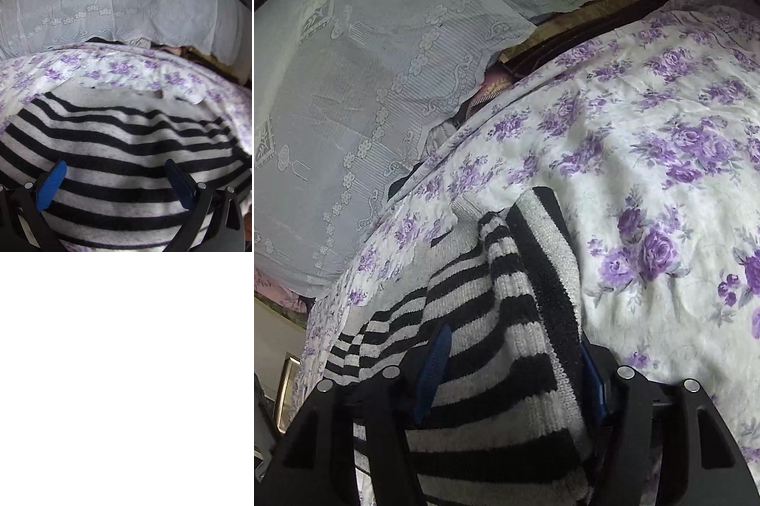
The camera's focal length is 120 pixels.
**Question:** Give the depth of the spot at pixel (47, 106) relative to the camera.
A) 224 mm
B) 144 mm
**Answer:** B

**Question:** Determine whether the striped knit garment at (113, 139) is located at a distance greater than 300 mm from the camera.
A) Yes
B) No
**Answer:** B

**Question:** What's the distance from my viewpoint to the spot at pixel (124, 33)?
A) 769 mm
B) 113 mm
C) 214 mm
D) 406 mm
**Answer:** D

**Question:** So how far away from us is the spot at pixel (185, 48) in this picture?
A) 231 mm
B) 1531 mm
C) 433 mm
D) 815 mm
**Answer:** C

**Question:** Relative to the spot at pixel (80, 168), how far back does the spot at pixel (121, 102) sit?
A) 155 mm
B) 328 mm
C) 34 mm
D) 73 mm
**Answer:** D

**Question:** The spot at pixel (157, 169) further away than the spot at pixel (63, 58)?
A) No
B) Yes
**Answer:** A

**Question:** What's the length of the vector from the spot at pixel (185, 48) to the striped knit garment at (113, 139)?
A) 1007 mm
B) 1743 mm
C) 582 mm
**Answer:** C

